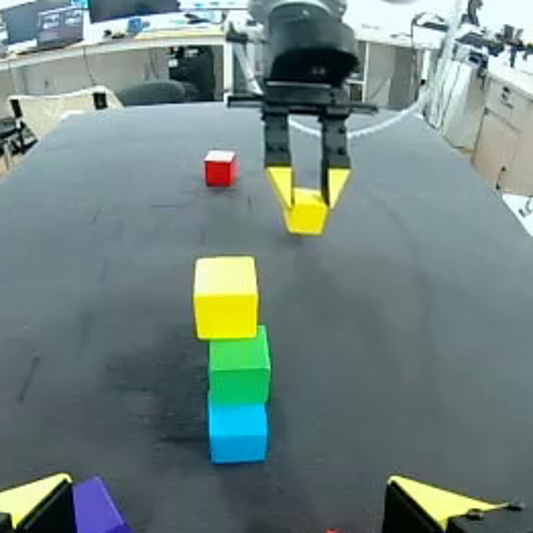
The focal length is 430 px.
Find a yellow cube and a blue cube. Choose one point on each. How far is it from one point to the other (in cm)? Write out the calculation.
Yellow cube: at (222, 277), depth ≈ 21.3 cm
Blue cube: at (237, 428), depth ≈ 21.7 cm
Difference across the image ≈ 7.7 cm
Depth difference = 21.7 − 21.3 = 0.4 cm
Straight-line distance = √(difference across the image² + depth difference²) = √(7.7² + 0.4²) = 7.7 cm
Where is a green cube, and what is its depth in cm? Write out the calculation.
Position in the image: (237, 363)
Edge pixels: (240, 340), (240, 403)
Size in the image = 403 − 340 = 63 px
Actual size ≈ 3.3 cm
Distance from the camera = focal length × actual size ÷ size in the image = 430 × 3.3 ÷ 63 = 22.5 cm
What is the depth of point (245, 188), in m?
0.467
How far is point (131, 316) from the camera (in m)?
0.324
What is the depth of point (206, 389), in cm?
27.4
